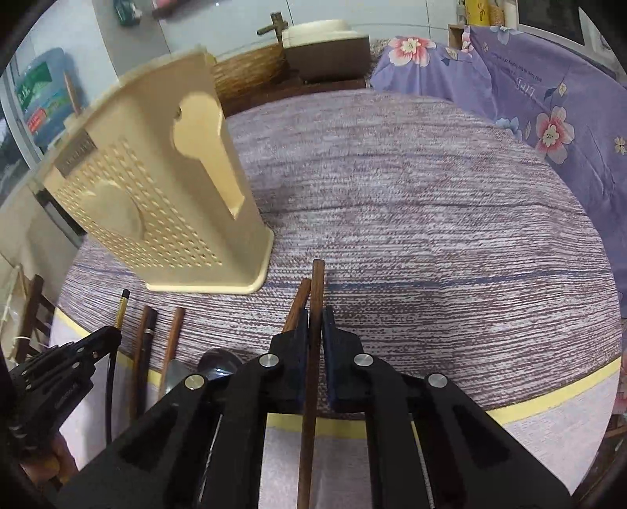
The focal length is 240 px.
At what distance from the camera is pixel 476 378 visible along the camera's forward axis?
10.1 centimetres

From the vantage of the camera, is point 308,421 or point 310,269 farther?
point 310,269

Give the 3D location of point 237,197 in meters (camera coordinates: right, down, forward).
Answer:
(-0.048, -0.035, 0.142)

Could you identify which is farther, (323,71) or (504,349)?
(323,71)

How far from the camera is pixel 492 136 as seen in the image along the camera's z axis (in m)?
0.234

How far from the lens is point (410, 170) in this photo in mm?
219

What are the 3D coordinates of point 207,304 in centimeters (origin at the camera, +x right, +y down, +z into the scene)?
(-8.4, 4.1, 17.3)

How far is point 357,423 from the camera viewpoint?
10.6 cm

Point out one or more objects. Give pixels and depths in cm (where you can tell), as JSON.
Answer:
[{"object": "brown wooden chopstick", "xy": [317, 286], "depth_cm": 13.8}, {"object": "purple floral cloth", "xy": [548, 98]}]

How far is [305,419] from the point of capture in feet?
0.320

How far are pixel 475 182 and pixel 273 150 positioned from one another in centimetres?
24.7

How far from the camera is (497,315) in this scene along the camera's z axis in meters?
0.118

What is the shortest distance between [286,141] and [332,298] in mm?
245

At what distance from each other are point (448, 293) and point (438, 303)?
10 millimetres

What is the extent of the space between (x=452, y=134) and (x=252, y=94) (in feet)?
1.928

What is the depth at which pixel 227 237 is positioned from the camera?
13.4 centimetres

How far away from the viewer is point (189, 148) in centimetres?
9.4

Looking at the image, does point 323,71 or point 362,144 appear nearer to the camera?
point 362,144
